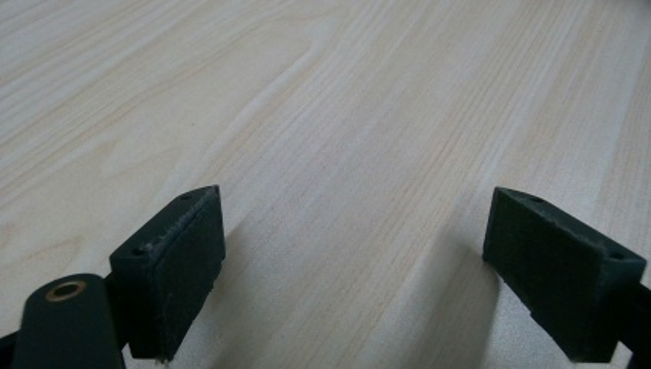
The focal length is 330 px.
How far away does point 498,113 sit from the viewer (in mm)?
130

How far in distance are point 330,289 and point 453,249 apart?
4.0cm

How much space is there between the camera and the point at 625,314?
60 millimetres

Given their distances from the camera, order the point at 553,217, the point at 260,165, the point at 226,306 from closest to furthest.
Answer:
1. the point at 553,217
2. the point at 226,306
3. the point at 260,165

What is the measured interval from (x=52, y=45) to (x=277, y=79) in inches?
4.05

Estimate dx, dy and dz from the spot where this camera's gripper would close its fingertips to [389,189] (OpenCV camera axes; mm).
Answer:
(12, -6, 0)

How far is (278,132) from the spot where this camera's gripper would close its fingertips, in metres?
0.040

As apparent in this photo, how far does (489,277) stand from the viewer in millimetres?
100

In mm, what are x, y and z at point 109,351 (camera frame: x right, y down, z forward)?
(-31, 24, 47)

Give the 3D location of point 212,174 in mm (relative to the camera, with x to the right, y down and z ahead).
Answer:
(-39, -4, 116)

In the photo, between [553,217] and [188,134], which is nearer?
[553,217]

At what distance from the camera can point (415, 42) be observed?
0.149m

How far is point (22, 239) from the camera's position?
10.4cm

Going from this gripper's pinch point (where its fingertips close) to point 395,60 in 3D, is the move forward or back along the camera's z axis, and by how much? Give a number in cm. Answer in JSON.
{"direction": "forward", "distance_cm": 3.0}

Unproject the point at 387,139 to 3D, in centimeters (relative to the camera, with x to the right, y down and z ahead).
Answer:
(2.3, -1.7, 12.3)

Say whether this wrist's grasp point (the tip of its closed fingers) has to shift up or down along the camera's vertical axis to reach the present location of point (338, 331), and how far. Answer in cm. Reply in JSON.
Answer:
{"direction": "down", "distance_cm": 3.3}

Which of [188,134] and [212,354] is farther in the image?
[188,134]

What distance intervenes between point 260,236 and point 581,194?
0.109 metres

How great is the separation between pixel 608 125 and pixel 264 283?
0.461ft

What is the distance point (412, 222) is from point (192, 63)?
111 mm

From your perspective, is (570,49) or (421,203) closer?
(421,203)

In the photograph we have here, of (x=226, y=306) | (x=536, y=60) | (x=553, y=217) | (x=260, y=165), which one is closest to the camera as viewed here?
(x=553, y=217)

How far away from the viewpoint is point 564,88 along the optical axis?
137mm

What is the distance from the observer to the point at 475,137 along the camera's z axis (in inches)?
4.89

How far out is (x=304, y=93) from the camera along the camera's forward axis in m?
0.134

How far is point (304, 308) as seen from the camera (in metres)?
0.096

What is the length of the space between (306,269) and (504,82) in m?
0.112
